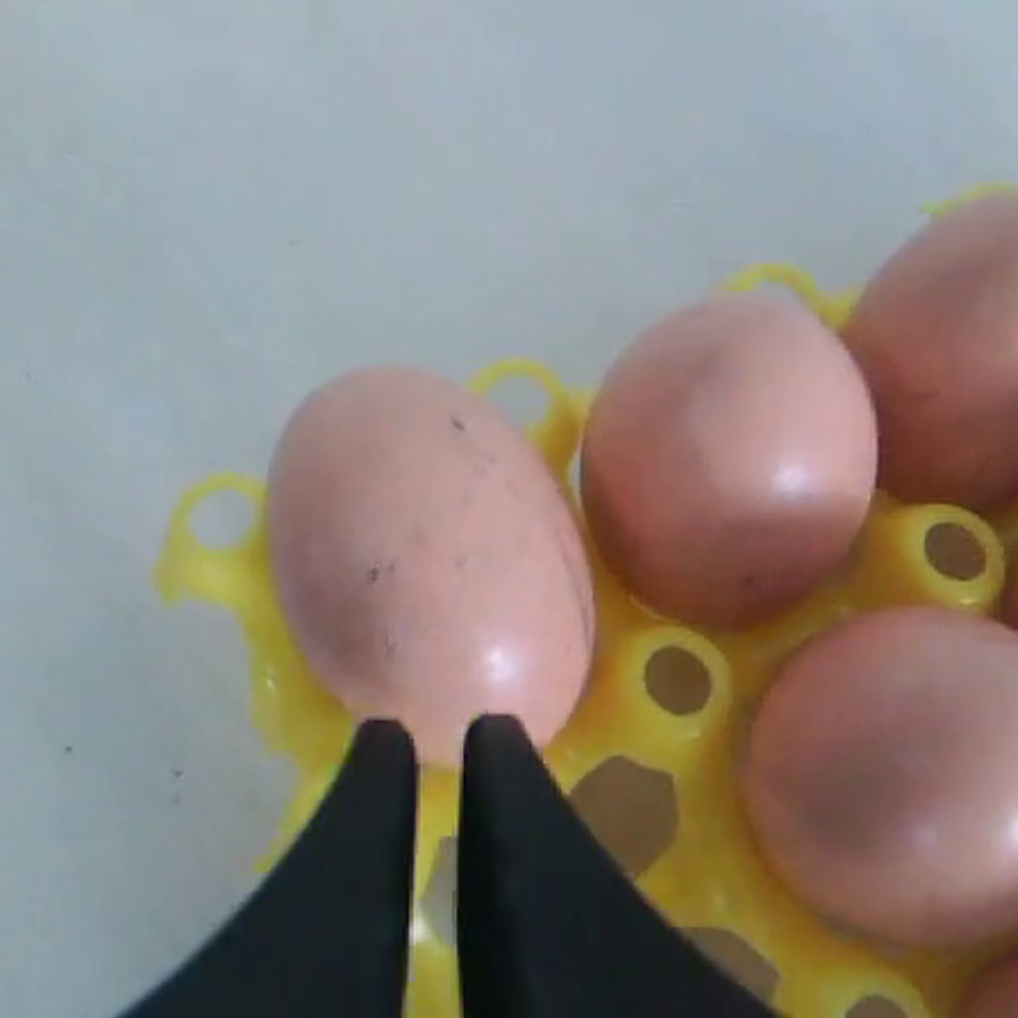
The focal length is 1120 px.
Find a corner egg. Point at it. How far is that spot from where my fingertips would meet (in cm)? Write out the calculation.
Where the fingertips would meet: pixel (443, 795), depth ≈ 12.0 cm
Corner egg: pixel (432, 557), depth ≈ 14.4 cm
Forward = object depth - fingertip depth = 14.4 - 12.0 = 2.4 cm
Right of the fingertips ≈ -0.1 cm
Down from the fingertips ≈ -2.4 cm
Distance = √(forward² + right² + down²) = √(2.4² + (-0.1)² + (-2.4)²) = 3.4 cm
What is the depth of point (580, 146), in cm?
26.6
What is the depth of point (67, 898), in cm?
18.5
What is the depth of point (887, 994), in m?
0.14
